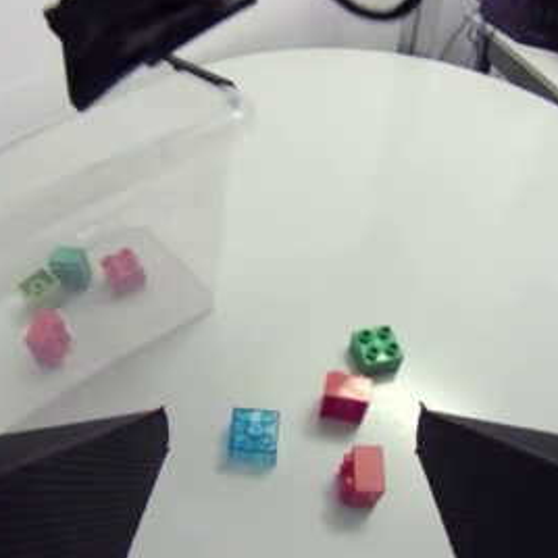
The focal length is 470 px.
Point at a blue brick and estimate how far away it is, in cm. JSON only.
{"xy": [252, 438], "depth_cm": 29.7}
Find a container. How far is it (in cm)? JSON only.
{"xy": [30, 178], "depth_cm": 34.3}
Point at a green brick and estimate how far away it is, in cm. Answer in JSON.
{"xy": [71, 269], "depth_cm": 25.2}
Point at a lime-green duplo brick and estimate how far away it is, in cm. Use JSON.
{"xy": [377, 352], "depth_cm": 34.4}
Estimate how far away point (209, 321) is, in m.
0.383
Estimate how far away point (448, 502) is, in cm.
8.6
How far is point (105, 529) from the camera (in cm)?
7.2
